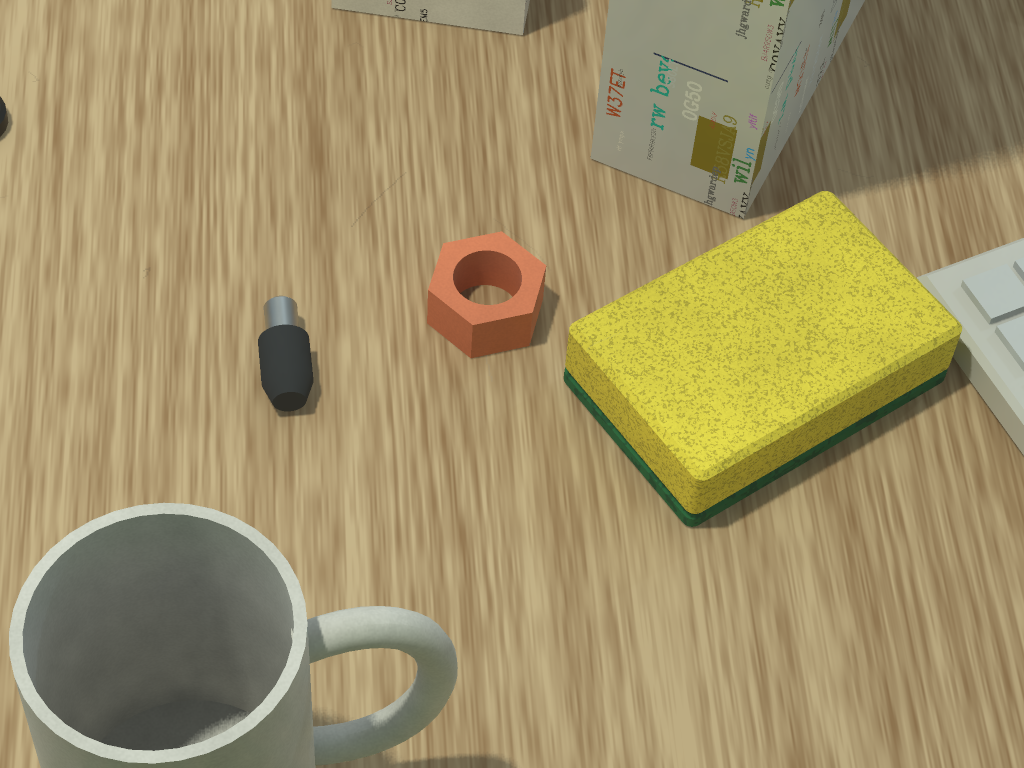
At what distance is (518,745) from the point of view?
0.586 m

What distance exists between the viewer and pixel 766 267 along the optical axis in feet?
2.132

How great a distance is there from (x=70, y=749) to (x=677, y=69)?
29.1 cm

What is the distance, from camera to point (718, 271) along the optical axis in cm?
64.8

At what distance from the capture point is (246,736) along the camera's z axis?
1.570 feet

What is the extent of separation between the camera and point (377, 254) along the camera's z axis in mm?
681

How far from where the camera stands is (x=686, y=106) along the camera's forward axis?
0.668m

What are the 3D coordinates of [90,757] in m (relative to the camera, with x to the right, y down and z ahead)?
(-0.091, 0.081, 0.475)

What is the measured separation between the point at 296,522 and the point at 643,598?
10.1 centimetres

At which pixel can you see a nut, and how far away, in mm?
(490,269), 669 mm

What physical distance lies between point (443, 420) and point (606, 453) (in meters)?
0.049

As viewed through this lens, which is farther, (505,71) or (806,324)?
(505,71)

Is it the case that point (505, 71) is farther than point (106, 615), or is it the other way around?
point (505, 71)

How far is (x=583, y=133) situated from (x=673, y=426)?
0.138 m

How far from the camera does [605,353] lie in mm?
629

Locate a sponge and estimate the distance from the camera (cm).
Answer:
(759,355), 63.1 cm

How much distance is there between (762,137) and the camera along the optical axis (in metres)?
0.667

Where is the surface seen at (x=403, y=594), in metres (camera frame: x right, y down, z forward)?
(-0.030, 0.059, 0.611)

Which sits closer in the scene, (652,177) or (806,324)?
(806,324)
